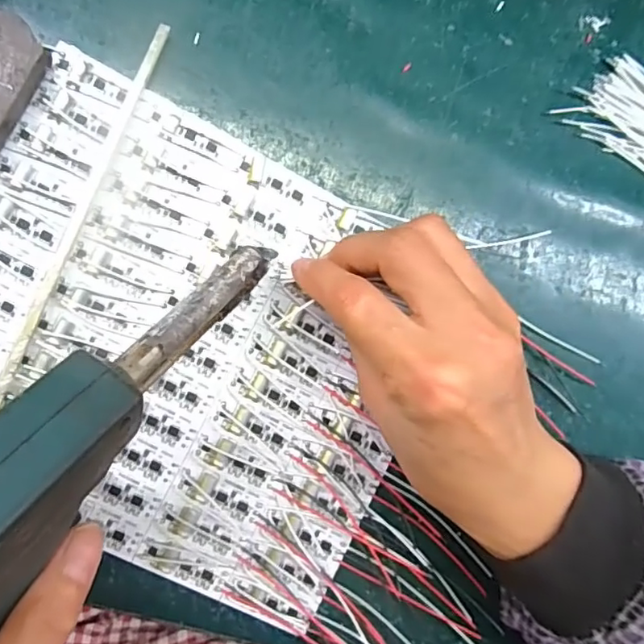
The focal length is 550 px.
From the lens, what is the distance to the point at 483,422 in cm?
20.3

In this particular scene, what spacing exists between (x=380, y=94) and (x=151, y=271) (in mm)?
141

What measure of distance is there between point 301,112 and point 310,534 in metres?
0.204

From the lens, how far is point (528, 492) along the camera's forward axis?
0.229 metres

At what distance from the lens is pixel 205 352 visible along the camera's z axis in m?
0.254

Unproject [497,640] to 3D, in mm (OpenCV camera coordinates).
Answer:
(87, 162, 313)

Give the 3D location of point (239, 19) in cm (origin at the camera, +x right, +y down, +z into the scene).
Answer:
(-3.9, -14.1, 24.0)

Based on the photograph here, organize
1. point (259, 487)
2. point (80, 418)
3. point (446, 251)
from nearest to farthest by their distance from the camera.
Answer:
1. point (80, 418)
2. point (446, 251)
3. point (259, 487)

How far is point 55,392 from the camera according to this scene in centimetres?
14.6

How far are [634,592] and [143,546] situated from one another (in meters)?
0.202

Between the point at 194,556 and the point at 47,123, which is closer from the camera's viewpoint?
the point at 47,123

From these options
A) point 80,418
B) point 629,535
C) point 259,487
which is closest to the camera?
point 80,418

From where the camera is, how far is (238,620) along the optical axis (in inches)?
10.85

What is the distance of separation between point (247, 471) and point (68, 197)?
0.153 m

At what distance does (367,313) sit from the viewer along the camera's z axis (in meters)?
0.205

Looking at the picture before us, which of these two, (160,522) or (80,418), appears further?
(160,522)

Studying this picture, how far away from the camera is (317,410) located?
272 mm

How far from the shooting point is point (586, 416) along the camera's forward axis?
31.4cm

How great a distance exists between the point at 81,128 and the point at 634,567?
0.950ft

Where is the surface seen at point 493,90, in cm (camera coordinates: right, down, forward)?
(8.5, -11.8, 28.1)

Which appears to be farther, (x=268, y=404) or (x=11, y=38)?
(x=268, y=404)

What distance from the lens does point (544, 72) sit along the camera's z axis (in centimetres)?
28.8

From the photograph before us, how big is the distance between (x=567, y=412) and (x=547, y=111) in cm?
15.6
